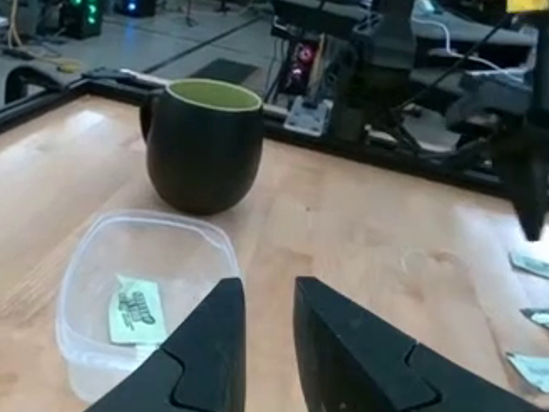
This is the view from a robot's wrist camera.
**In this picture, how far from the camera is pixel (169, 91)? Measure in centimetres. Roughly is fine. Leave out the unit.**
45

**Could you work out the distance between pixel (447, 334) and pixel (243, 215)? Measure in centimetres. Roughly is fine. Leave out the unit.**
20

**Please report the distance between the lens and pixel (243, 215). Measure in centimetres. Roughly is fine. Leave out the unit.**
51

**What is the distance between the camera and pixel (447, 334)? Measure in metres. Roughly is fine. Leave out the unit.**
0.41

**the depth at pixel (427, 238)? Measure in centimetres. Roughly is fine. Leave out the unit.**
56

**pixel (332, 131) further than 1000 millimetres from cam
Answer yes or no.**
no

